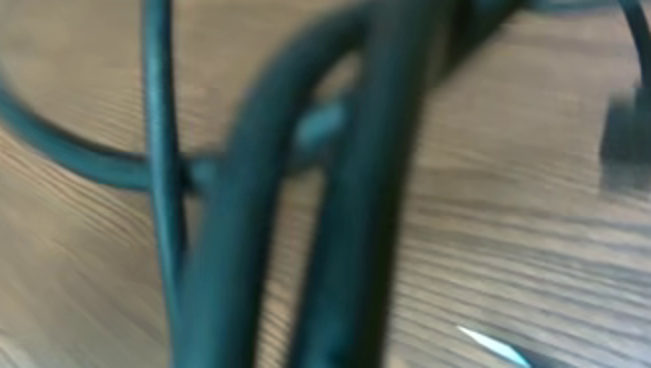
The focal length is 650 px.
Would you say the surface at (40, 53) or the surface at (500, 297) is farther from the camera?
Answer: Farther: the surface at (40, 53)
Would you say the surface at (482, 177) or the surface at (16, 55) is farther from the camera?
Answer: Farther: the surface at (16, 55)
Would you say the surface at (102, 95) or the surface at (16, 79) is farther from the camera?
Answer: Farther: the surface at (16, 79)
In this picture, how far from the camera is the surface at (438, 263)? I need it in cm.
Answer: It's 39.2 cm away.
